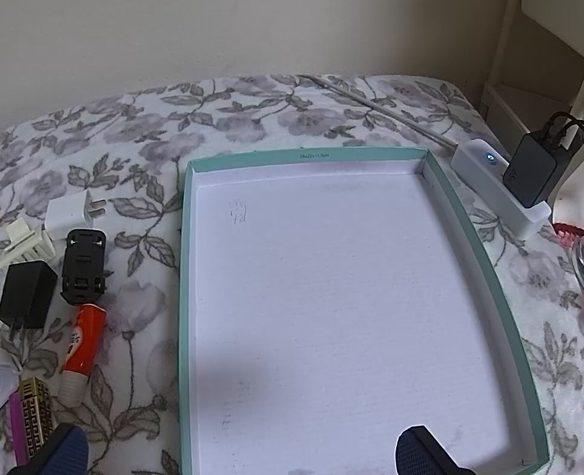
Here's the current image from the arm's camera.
Of the spot at 484,217 and the empty teal-rimmed tray @ 483,266, the more remote from the camera is the spot at 484,217.
Of the spot at 247,445 and the spot at 456,231, the more remote from the camera is the spot at 456,231.
Of the spot at 9,466 and the spot at 38,200, the more remote from the camera is the spot at 38,200.
Of the spot at 171,474 and the spot at 373,341, the more remote from the camera is the spot at 373,341.
